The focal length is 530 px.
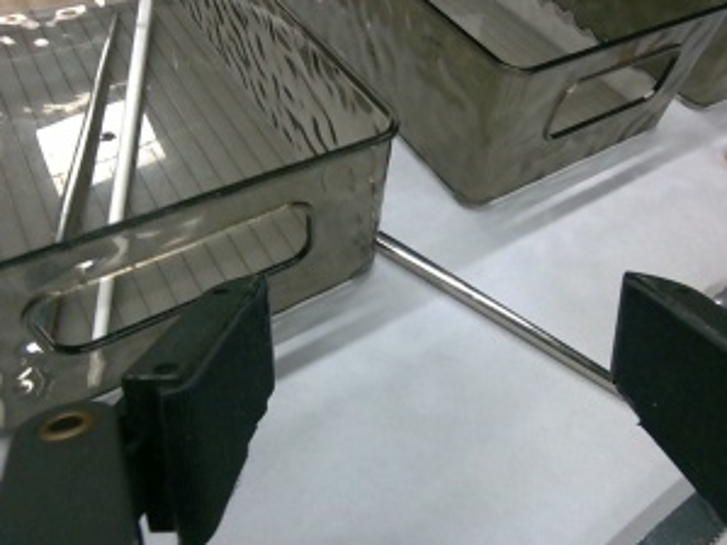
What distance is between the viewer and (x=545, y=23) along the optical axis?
1.128 feet

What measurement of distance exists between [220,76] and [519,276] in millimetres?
195

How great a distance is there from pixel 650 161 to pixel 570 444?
0.178m

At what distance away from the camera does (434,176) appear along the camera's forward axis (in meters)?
0.264

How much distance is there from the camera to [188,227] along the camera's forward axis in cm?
14.9

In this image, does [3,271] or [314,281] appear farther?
[314,281]

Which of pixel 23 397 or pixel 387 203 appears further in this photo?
pixel 387 203

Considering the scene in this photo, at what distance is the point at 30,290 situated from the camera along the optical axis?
138 mm

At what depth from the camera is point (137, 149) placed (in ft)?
0.854

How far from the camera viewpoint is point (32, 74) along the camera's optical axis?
29.1 centimetres

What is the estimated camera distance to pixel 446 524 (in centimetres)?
16.9

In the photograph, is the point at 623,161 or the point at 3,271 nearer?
the point at 3,271

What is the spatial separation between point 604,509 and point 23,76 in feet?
1.109

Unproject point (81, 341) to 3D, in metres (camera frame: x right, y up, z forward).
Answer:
(-0.101, -0.025, 0.198)

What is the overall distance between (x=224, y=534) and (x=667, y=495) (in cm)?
14.9

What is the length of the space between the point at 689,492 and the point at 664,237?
0.124 metres

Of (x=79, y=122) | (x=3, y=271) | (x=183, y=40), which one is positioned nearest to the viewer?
(x=3, y=271)

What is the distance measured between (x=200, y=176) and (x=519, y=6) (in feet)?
0.839

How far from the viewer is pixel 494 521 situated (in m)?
0.170

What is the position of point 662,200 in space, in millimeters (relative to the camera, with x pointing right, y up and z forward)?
(157, 38, 264)

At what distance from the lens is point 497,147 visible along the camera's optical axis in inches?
8.70

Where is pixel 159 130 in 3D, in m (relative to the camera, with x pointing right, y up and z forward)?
(-0.101, 0.071, 0.269)

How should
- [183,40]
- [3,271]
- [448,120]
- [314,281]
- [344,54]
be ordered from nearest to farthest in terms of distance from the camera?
1. [3,271]
2. [314,281]
3. [448,120]
4. [344,54]
5. [183,40]
